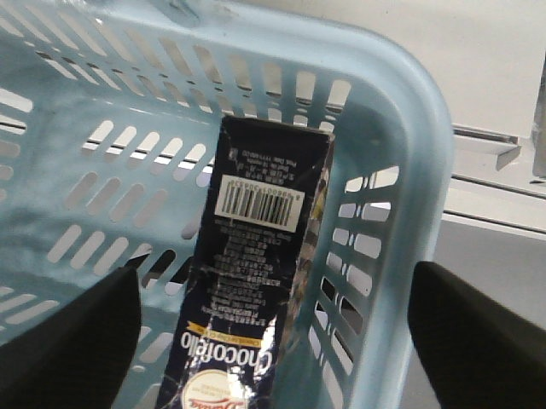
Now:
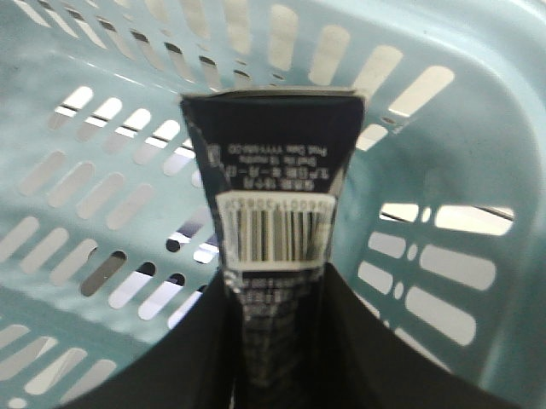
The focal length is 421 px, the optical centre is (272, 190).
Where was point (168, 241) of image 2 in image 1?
[183, 231]
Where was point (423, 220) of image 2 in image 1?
[364, 187]
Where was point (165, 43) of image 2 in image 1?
[164, 82]
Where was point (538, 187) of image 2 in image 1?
[407, 150]
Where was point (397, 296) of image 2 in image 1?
[350, 244]
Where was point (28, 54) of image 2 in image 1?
[61, 99]
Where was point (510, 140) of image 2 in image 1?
[391, 122]
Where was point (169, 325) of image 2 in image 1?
hidden
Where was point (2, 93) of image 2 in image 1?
[44, 131]
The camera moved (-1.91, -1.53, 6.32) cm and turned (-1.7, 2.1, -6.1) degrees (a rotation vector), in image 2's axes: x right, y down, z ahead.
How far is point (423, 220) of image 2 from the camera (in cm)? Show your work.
In image 1: (364, 187)
Lens distortion: small
Corrected for the turn = (364, 187) rotated by (1.7, -2.1, 6.1) degrees = (348, 184)
Disparity in x = 348 − 423 = -75 px
Pixels from centre = 348 − 272 = 76 px
Depth = (focal length × move right − pixels from centre × move ahead) ÷ disparity = (421 × (-1.91) − 76 × 6.32) ÷ (-75) = (-804.11 − 480.32) ÷ (-75) = -1284.43 ÷ (-75) = 17.1 cm
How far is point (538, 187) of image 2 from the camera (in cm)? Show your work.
In image 1: (407, 150)
Lens distortion: small
Corrected for the turn = (407, 150) rotated by (1.7, -2.1, 6.1) degrees = (395, 152)
Disparity in x = 395 − 538 = -143 px
Pixels from centre = 395 − 272 = 123 px
Depth = (focal length × move right − pixels from centre × move ahead) ÷ disparity = (421 × (-1.91) − 123 × 6.32) ÷ (-143) = (-804.11 − 777.36) ÷ (-143) = -1581.47 ÷ (-143) = 11.1 cm
